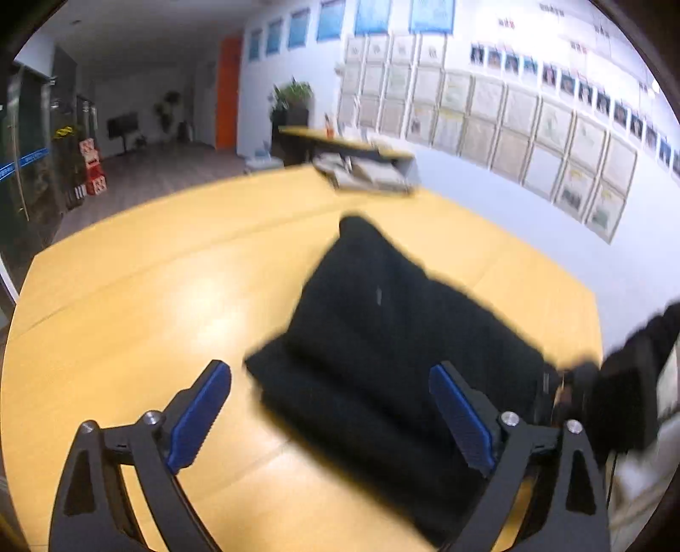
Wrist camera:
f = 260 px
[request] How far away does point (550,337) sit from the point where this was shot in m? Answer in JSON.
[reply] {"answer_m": 0.35}
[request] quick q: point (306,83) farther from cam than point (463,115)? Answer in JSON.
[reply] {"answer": true}
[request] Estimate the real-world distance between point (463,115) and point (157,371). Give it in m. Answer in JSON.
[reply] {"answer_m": 2.03}
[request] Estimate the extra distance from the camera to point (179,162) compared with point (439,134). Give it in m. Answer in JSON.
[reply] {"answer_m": 1.94}
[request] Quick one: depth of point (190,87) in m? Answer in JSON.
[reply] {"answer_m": 4.09}
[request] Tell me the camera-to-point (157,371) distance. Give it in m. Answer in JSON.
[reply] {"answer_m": 0.24}
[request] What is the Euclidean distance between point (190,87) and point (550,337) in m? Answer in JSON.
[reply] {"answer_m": 7.22}
